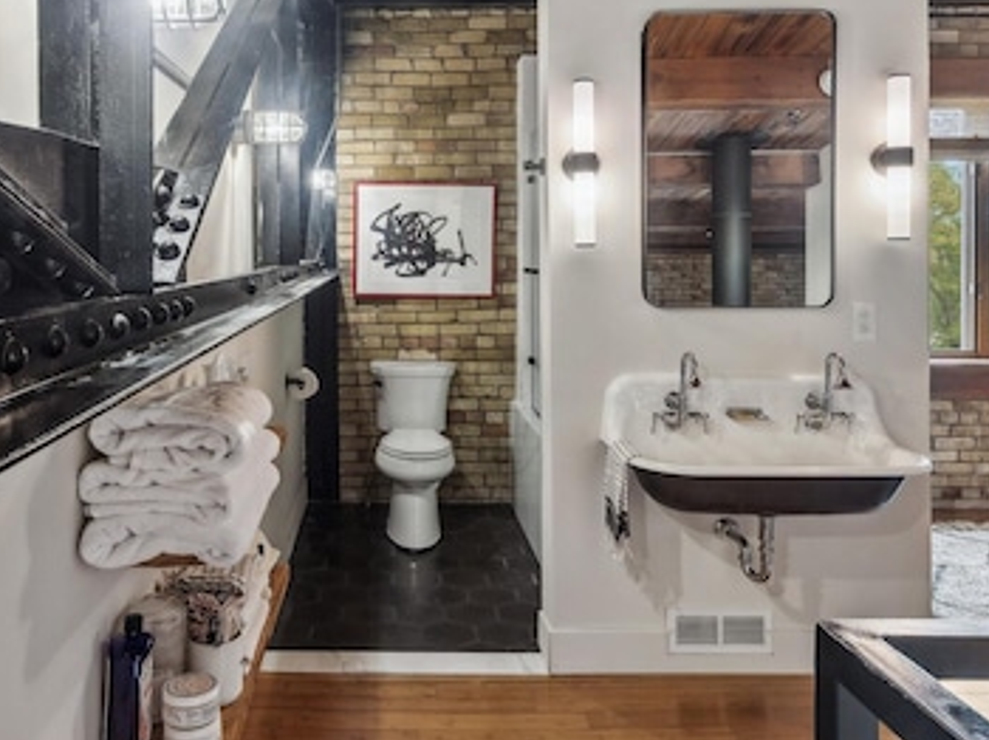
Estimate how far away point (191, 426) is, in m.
1.153
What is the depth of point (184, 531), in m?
1.160
